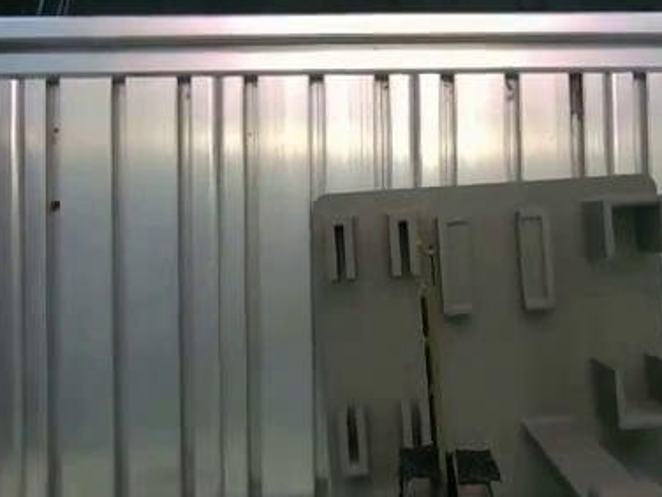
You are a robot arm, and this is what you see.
more distant: the point at column 106, row 0 or the holder at column 543, row 341: the point at column 106, row 0
closer to viewer the point at column 321, row 254 vs the point at column 301, row 2: the point at column 321, row 254
distance between the point at column 301, row 2 and the holder at column 543, row 341: 98.6 centimetres
camera depth of the point at column 162, row 328: 43.0 centimetres
the point at column 338, row 430–the point at column 106, row 0 distance: 110.2 centimetres
sensor-to-point at column 416, row 245 distance: 39.2 centimetres
